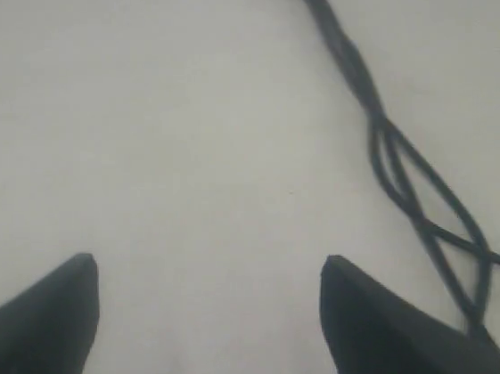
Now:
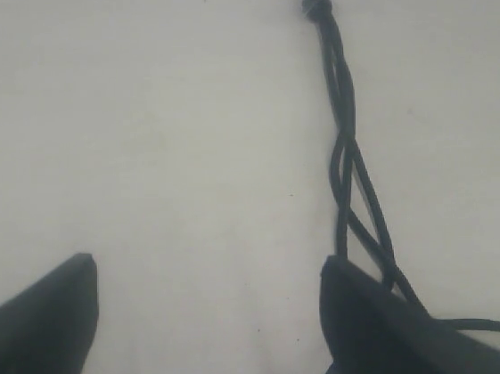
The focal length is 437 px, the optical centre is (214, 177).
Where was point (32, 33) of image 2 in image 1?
[9, 54]
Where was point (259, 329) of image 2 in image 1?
[250, 330]
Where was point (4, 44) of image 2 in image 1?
out of view
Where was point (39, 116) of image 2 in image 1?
[26, 142]
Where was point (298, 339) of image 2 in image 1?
[287, 335]
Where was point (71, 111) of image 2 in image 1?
[55, 133]
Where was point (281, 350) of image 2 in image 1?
[272, 348]
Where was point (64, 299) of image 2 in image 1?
on the gripper
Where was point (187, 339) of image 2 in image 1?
[183, 348]
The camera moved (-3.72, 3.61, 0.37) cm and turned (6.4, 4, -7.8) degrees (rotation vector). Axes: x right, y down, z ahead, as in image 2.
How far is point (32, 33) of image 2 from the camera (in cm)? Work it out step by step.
In image 1: (9, 54)
Lens distortion: small
Corrected for the turn = (9, 54) rotated by (-6.4, -4, 7.8) degrees = (-7, 73)
Parallax in y = 73 - 33 = 40 px
Pixels from centre = 73 - 177 = -104 px
Depth = (focal length · move down - pixels from centre · move ahead) / parallax = (437 · 3.61 - (-104) · 0.37) / 40 = (1577.57 - (-38.48)) / 40 = 1616.05 / 40 = 40.4 cm
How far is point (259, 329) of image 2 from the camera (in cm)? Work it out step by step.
In image 1: (250, 330)
Lens distortion: small
Corrected for the turn = (250, 330) rotated by (-6.4, -4, 7.8) degrees = (195, 388)
Parallax in x = 195 - 259 = -64 px
Pixels from centre = 195 - 214 = -19 px
Depth = (focal length · move right - pixels from centre · move ahead) / parallax = (437 · (-3.72) - (-19) · 0.37) / (-64) = (-1625.64 - (-7.03)) / (-64) = -1618.61 / (-64) = 25.3 cm
